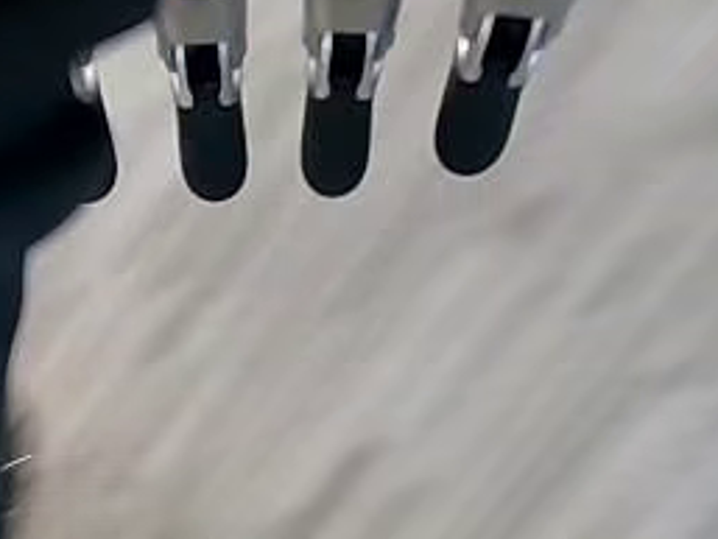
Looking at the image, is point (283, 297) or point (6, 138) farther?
point (283, 297)

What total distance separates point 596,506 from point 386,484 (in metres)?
0.165

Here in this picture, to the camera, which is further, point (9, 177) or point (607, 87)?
point (607, 87)

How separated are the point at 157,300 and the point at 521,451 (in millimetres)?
442

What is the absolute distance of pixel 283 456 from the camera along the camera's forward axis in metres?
0.814

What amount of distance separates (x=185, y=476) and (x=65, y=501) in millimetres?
173

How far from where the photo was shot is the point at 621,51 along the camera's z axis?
2.562 ft

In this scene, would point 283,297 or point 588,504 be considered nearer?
point 588,504

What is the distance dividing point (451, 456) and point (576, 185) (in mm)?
234

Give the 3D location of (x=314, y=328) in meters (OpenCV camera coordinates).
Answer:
(-0.042, 0.055, 0.844)

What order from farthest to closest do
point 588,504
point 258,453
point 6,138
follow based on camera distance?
point 258,453
point 588,504
point 6,138

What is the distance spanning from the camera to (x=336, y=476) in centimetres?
77.7

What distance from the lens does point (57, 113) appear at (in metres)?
0.061

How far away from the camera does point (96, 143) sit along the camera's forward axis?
2.74 inches

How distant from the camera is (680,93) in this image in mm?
744

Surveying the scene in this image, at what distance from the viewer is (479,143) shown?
202mm

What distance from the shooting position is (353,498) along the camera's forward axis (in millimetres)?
761

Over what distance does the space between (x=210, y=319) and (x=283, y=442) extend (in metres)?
0.168

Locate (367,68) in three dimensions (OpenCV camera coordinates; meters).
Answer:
(0.001, -0.039, 0.181)

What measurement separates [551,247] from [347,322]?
187 millimetres

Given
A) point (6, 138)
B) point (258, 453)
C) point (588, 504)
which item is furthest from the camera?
point (258, 453)

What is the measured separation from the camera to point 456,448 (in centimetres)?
72.8

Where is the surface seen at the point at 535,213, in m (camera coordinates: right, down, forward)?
(0.136, -0.043, 0.768)
